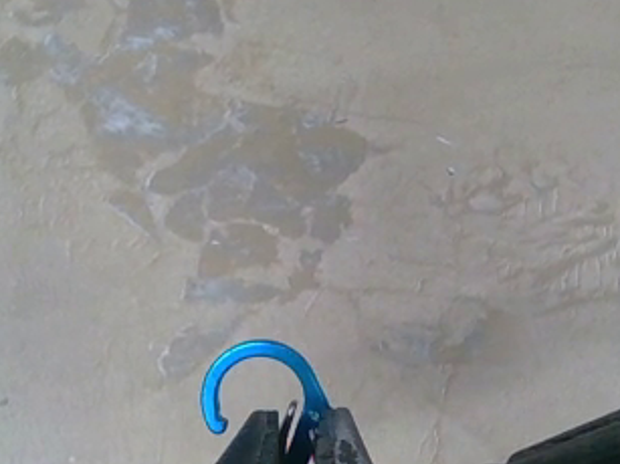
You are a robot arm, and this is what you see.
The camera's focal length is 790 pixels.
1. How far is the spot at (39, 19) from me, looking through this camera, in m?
The depth is 0.303 m.
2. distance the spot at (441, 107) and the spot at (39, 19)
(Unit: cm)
15.6 cm
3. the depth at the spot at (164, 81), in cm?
The depth is 30.2 cm.
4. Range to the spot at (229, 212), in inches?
I'd estimate 11.4 in.
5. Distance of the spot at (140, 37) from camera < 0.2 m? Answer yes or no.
no
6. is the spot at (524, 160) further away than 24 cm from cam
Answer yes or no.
yes
